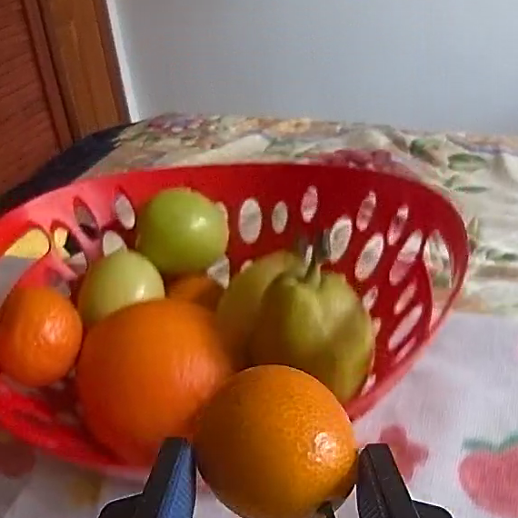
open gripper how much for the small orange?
Roughly 36mm
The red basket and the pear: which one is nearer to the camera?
The pear
